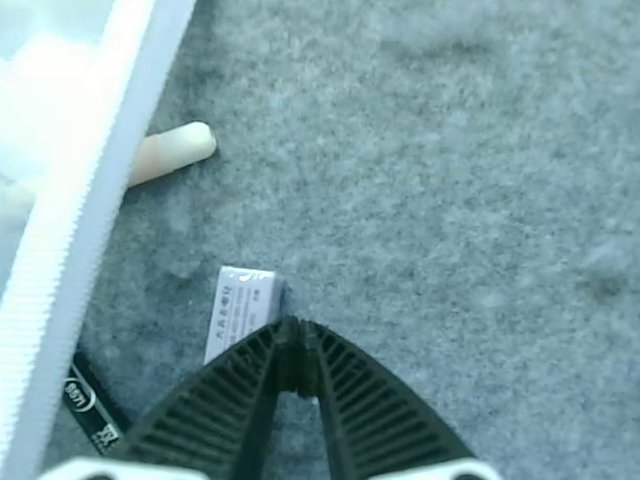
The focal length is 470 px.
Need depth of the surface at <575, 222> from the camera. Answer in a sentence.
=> The surface at <575, 222> has a depth from the camera of 5.4 in.
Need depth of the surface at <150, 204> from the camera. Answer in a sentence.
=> The surface at <150, 204> has a depth from the camera of 5.8 in.
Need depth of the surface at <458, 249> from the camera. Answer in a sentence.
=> The surface at <458, 249> has a depth from the camera of 5.4 in.
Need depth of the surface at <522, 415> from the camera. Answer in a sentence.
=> The surface at <522, 415> has a depth from the camera of 5.1 in.
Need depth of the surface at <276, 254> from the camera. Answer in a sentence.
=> The surface at <276, 254> has a depth from the camera of 5.6 in.
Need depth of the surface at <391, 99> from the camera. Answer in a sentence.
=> The surface at <391, 99> has a depth from the camera of 5.8 in.
